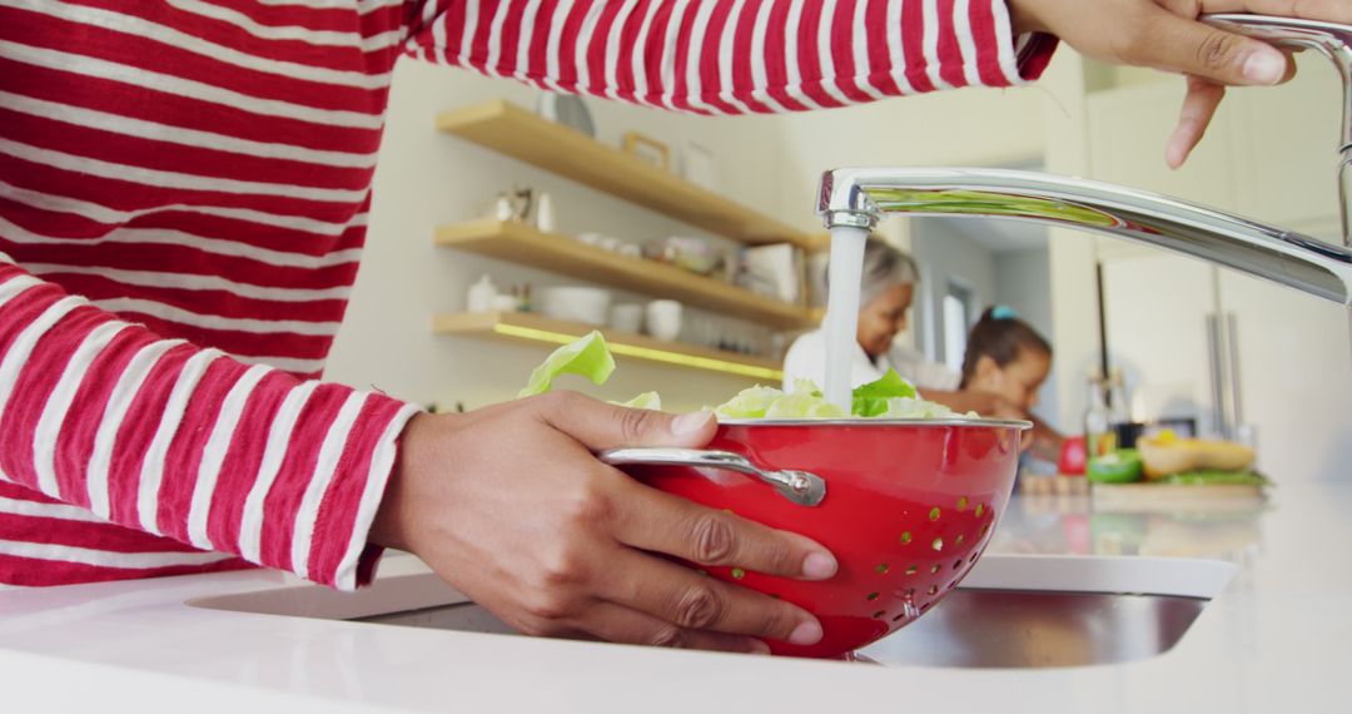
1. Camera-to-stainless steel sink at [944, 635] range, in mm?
roughly 645 mm
